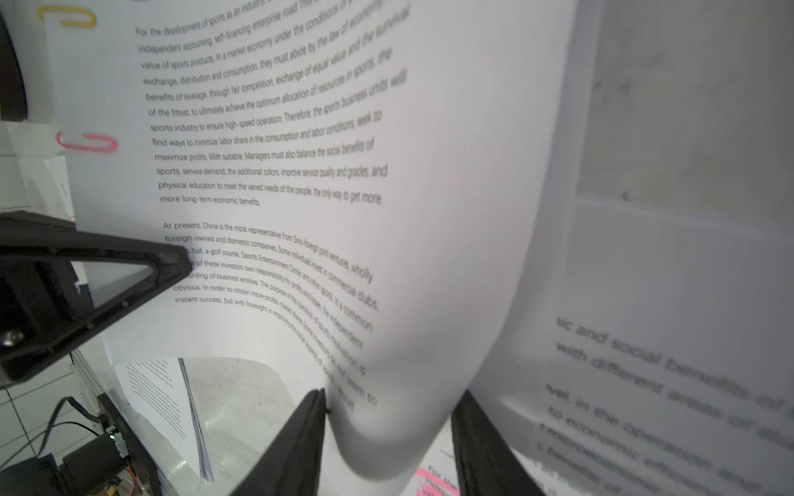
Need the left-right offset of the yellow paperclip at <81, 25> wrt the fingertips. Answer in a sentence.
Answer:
The side offset from the fingertips to the yellow paperclip at <81, 25> works out to 5.5 inches left.
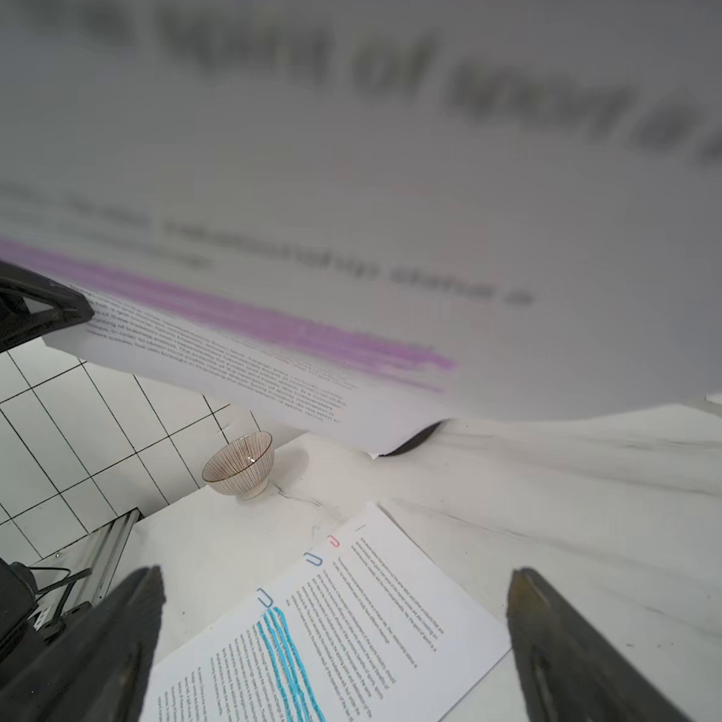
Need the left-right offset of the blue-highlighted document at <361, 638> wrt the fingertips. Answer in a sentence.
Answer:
The side offset from the fingertips to the blue-highlighted document at <361, 638> works out to 0.8 inches right.
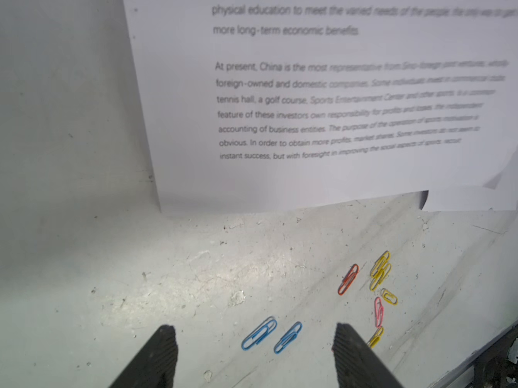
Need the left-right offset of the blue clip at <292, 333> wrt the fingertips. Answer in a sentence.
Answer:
The side offset from the fingertips to the blue clip at <292, 333> works out to 1.3 inches right.
